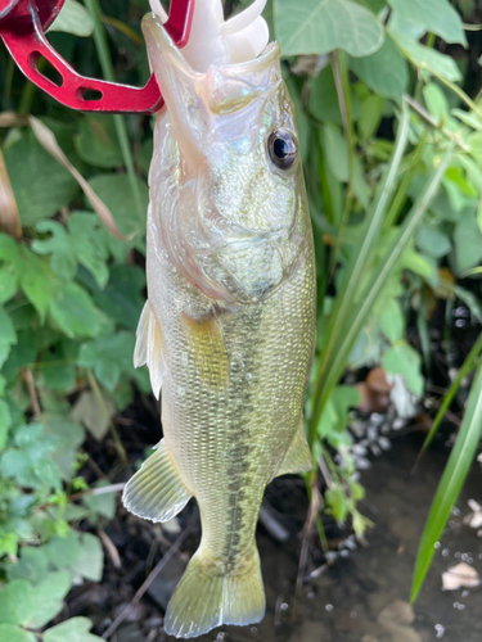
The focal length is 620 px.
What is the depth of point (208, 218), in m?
0.30
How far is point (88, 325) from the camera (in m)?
0.46
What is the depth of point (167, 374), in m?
0.33
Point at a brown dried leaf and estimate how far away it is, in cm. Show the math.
Position in the image: (77, 176)
Opposite edges: (30, 116), (124, 240)
Size in pixels = √((124 - 30)² + (240 - 116)²) = 156 px
True size ≈ 10.5 cm
Depth = focal length × true size / size in pixels = 620 × 10.5 / 156 = 41.7 cm
